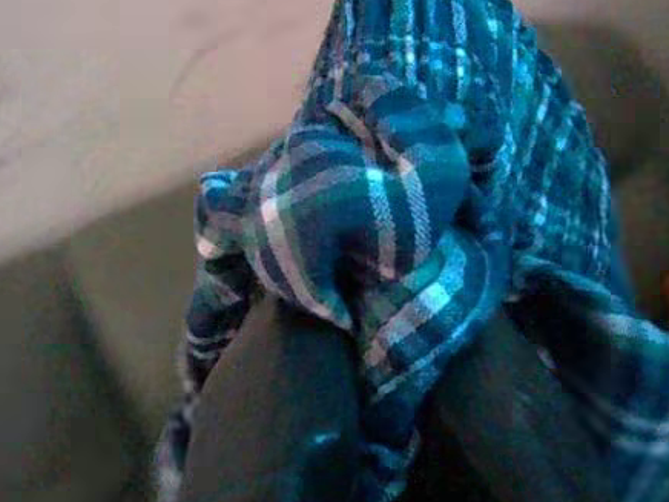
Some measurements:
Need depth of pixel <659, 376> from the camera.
Looks like 3.6 inches.

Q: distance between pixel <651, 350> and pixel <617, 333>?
approx 0.2 inches

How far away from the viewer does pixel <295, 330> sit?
About 2.5 inches.

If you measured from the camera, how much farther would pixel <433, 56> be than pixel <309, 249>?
Pixel <433, 56> is farther by 1.0 inches.

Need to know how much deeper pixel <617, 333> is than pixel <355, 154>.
I'd say 0.8 inches.

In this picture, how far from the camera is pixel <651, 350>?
Roughly 3.6 inches from the viewpoint.

